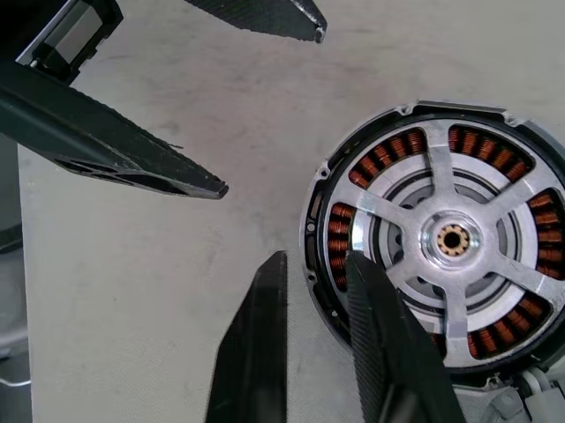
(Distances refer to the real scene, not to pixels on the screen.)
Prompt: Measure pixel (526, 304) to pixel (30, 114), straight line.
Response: 5.4 inches

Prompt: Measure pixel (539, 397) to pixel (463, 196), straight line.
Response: 2.6 inches

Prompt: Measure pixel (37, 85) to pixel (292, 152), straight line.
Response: 4.7 inches

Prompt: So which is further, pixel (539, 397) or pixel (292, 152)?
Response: Pixel (292, 152)

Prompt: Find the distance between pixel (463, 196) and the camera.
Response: 4.1 inches

